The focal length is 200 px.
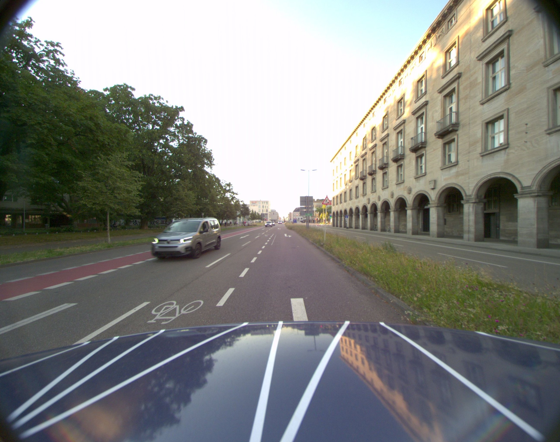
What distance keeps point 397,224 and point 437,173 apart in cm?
875

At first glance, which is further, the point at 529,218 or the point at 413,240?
the point at 413,240

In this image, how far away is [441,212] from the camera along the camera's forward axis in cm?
1865

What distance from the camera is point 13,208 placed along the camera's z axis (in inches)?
1505

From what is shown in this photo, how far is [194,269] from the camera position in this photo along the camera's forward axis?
7.19 meters

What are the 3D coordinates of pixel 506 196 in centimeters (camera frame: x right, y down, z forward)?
(1827, -218, 1596)

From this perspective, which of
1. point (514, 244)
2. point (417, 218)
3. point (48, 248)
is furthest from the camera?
point (417, 218)

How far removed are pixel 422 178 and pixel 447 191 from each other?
124 inches

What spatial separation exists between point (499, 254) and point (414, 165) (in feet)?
45.5

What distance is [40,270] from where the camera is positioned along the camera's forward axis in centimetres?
762

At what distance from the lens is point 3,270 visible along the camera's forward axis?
7618mm

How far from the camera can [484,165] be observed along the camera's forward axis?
1428 cm

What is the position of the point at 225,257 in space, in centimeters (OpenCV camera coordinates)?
(-267, 165, 948)

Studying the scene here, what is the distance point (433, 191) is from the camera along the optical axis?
19.2 metres

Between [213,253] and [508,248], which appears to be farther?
[508,248]

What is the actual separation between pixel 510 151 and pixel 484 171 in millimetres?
1851

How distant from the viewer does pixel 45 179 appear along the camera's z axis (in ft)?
36.8

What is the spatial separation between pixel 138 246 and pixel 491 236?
97.6ft

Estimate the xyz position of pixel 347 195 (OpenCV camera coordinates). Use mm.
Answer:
(15256, -6339, 45223)

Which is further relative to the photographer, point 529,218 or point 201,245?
point 529,218

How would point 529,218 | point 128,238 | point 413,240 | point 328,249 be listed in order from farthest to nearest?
1. point 128,238
2. point 413,240
3. point 529,218
4. point 328,249

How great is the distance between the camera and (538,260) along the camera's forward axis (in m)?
9.37

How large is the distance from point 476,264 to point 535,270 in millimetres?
1583
